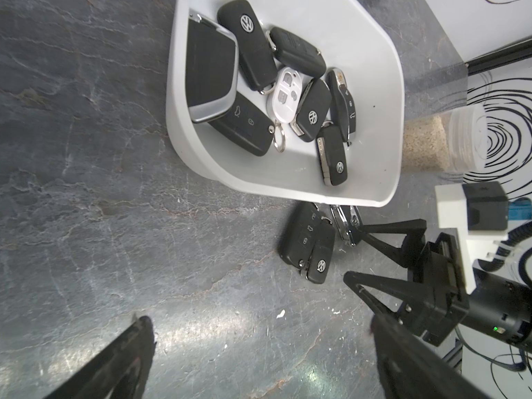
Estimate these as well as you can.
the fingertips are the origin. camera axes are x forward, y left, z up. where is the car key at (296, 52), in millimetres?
(120, -32, 174)

